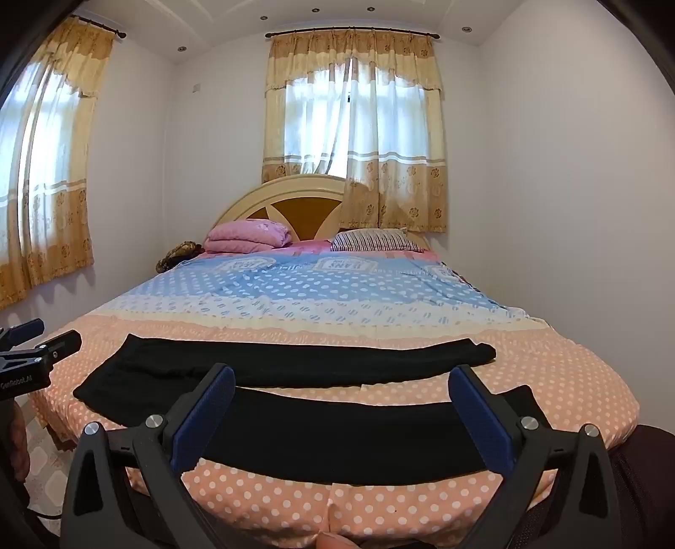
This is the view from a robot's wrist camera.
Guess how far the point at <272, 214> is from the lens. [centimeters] Approx. 200.4 cm.
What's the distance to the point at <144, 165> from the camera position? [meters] Approx. 1.615 m.
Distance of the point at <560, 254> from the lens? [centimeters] Approx. 108.6 cm.
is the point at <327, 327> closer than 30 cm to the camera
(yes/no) No.
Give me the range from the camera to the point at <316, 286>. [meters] Approx. 0.972 m.
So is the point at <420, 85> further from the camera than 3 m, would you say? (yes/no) No.
